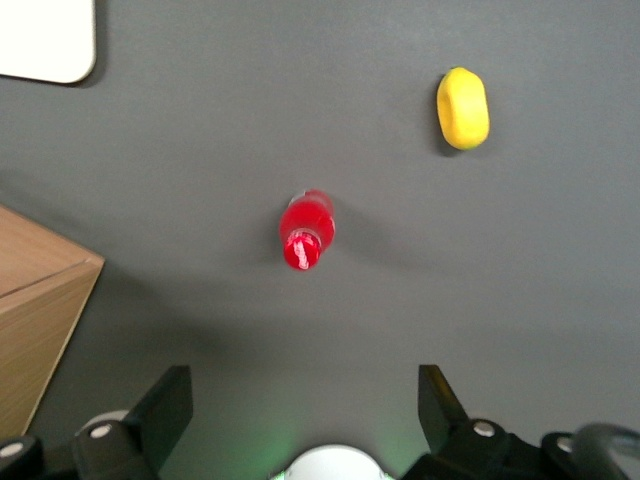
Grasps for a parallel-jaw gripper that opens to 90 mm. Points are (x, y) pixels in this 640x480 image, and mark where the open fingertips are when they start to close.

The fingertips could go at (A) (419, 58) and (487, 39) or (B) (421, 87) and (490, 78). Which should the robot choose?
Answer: B

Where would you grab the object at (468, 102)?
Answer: [[426, 112], [489, 104]]

